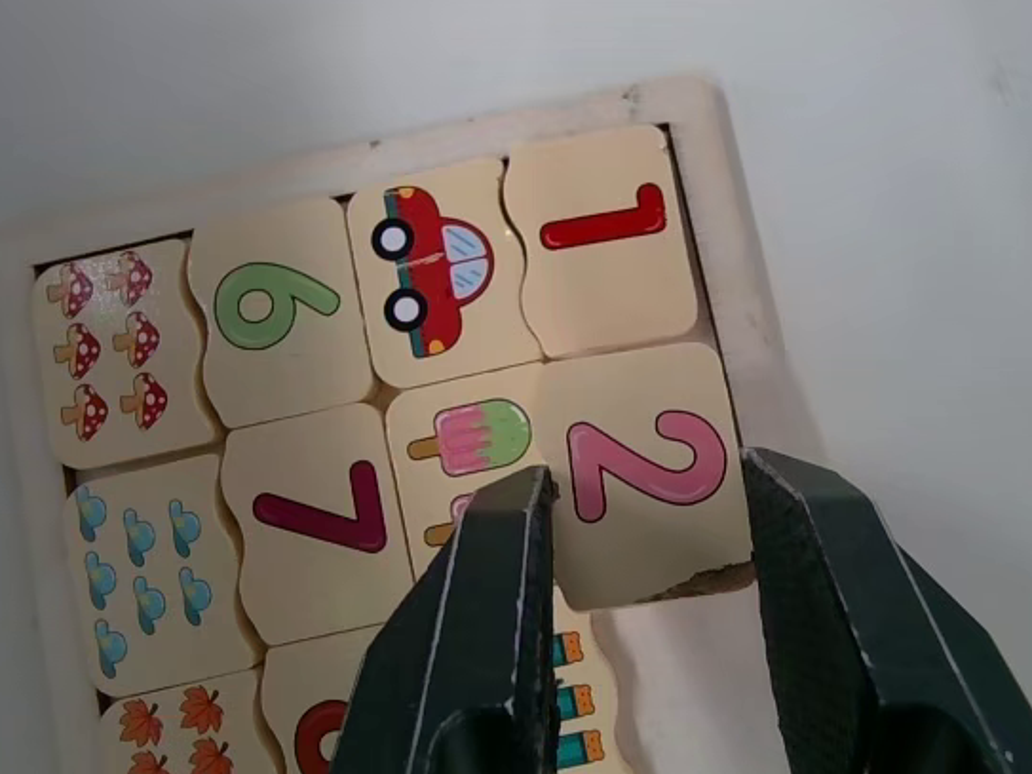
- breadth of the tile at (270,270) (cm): 2.6
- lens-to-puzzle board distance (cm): 12.1
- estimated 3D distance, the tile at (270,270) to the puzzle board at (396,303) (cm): 2.2
